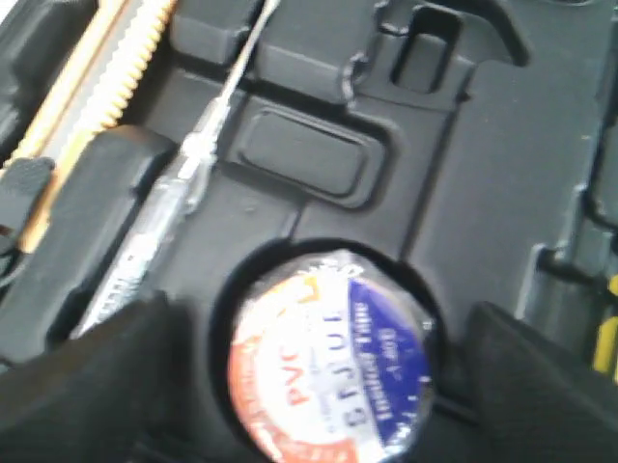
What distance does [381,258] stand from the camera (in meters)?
0.136

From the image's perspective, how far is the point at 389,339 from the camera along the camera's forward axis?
0.112 metres

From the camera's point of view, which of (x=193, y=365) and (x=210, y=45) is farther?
(x=210, y=45)

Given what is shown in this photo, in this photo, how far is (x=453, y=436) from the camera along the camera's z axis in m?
0.121

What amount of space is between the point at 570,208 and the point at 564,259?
15mm

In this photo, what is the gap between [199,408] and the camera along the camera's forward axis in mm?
118

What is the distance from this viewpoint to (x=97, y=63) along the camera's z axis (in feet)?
0.523

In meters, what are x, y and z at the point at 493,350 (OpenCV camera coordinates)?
(0.039, 0.030, 0.102)

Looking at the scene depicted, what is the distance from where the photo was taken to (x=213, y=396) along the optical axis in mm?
119

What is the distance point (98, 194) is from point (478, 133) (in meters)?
0.114

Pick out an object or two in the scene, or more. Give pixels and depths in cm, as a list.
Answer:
- thin screwdriver (184, 183): 14.0 cm
- toolbox (503, 145): 14.3 cm
- small dark tape roll (332, 352): 11.2 cm

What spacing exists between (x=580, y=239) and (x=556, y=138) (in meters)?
0.031

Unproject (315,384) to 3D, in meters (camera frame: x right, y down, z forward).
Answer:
(0.002, 0.040, 0.111)

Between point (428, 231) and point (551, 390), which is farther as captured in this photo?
point (428, 231)

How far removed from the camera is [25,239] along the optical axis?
13.9cm

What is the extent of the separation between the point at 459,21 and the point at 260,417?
14.0cm

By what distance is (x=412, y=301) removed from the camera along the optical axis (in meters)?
0.119
